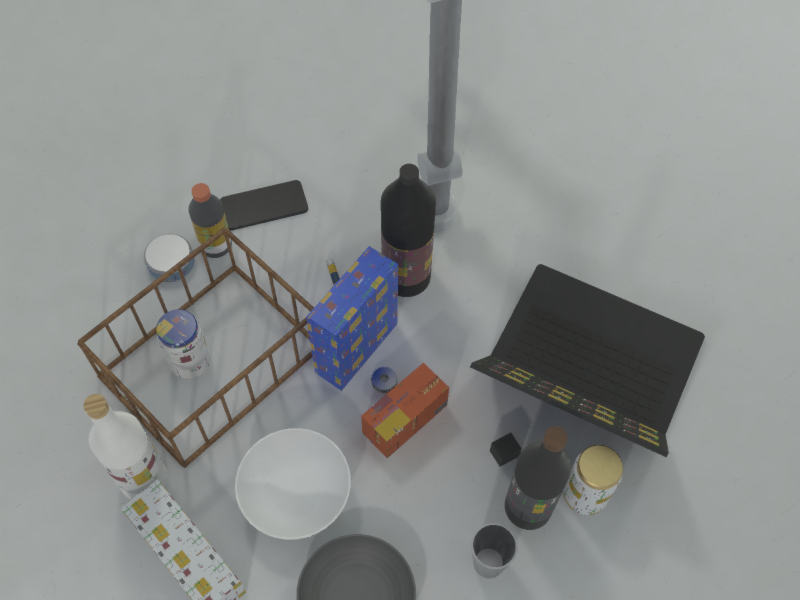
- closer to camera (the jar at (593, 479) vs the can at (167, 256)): jar
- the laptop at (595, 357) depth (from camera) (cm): 169
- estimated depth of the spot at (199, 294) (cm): 174
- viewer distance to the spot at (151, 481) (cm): 153
